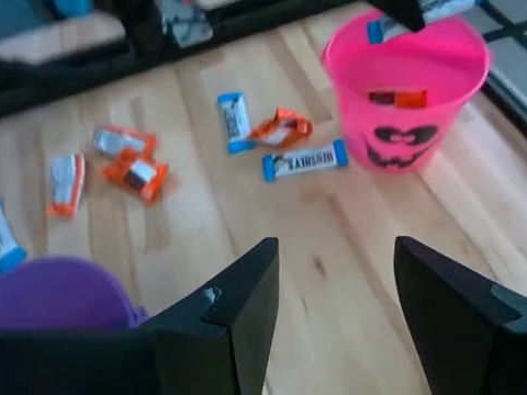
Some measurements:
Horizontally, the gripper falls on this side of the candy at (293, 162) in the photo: right
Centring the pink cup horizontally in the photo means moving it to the left.
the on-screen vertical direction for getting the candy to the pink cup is up
